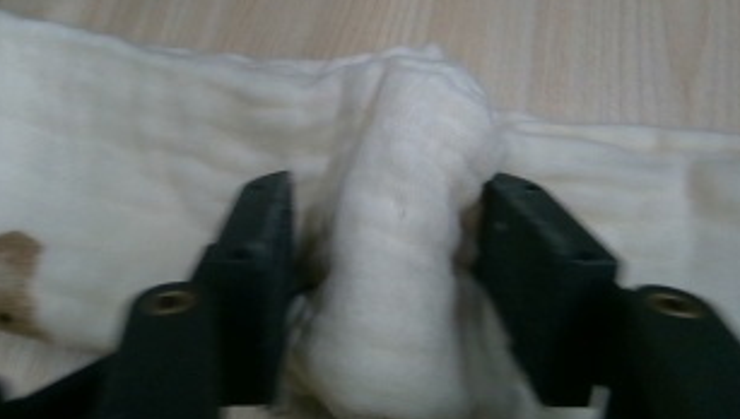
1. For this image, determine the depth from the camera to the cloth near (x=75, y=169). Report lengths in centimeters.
9.8 cm
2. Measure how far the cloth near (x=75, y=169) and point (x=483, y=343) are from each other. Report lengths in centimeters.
8.2 cm
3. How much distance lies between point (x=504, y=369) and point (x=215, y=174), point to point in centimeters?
6.2 cm
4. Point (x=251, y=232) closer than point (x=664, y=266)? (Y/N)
Y
